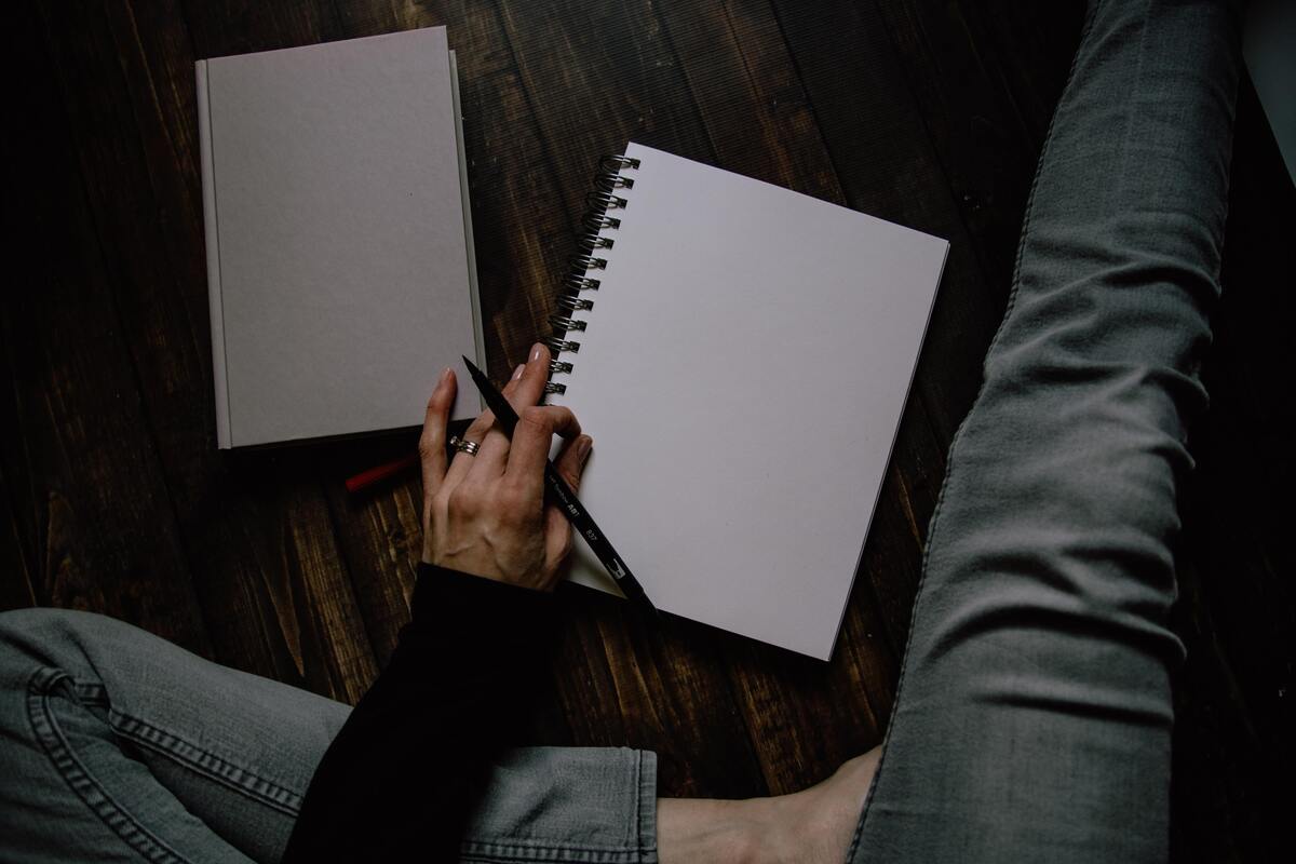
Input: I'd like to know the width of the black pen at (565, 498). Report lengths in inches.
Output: About 0.4 inches, judging by the image.
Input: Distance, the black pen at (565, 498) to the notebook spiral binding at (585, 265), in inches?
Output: Looks like 5.3 inches.
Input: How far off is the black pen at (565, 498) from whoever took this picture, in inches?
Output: Approximately 19.5 inches.
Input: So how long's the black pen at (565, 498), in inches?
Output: Around 6.8 inches, longest side.
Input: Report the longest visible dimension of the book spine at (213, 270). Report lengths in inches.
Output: I'd say 8.7 inches.
